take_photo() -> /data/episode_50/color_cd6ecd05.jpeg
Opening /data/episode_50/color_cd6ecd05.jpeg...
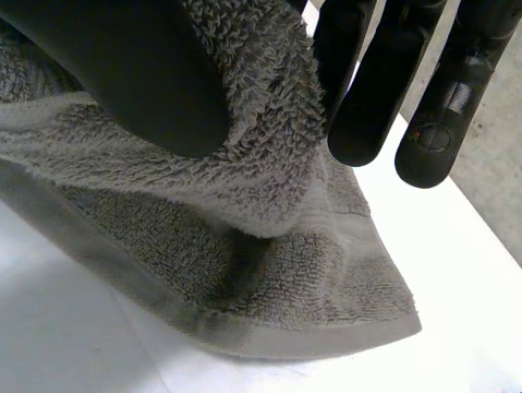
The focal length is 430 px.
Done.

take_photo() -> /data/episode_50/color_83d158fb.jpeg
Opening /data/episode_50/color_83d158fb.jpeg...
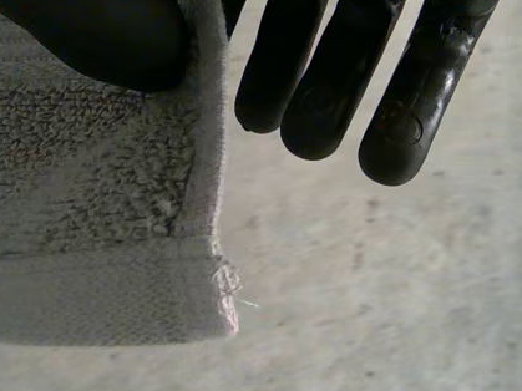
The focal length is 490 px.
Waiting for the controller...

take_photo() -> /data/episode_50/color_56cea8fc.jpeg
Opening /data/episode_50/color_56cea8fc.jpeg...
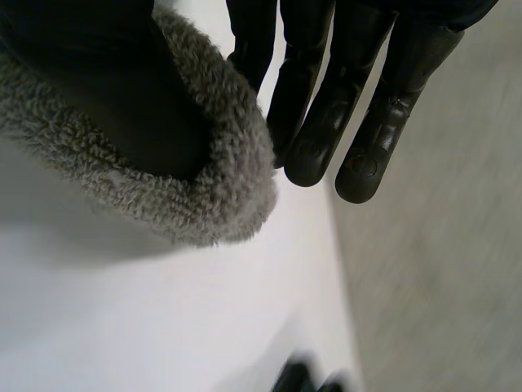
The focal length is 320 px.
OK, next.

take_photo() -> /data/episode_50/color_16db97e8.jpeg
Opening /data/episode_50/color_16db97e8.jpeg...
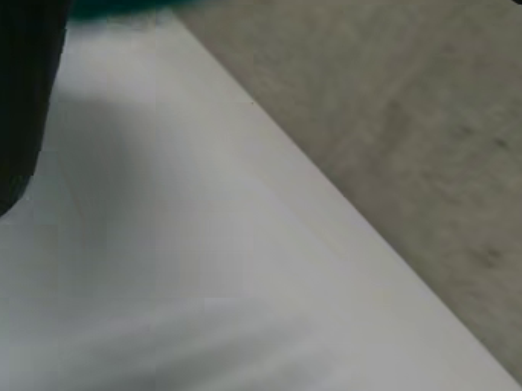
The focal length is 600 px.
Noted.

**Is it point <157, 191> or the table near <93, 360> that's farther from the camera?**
point <157, 191>

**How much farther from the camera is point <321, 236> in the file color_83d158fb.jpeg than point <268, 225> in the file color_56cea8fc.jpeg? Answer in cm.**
26.8

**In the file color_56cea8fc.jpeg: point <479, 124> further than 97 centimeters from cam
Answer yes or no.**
No.

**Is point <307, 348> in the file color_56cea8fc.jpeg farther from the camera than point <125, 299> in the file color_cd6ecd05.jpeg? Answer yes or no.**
Yes.

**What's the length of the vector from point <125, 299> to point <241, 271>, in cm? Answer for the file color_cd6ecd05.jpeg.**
6.1

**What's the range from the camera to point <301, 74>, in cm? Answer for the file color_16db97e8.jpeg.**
73.5

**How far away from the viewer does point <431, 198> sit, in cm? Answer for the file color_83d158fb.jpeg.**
74.9

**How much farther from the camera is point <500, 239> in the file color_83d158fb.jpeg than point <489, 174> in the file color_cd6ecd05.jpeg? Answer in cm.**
24.8

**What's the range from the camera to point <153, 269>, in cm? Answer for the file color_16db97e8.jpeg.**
33.6

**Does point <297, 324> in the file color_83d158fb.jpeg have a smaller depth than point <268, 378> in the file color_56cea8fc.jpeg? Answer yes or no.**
No.

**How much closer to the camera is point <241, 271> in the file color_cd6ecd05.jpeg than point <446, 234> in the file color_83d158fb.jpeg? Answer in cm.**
53.9

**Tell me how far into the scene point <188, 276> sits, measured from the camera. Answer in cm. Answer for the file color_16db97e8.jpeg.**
35.4

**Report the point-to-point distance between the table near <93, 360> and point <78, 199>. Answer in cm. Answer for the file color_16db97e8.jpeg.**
10.6

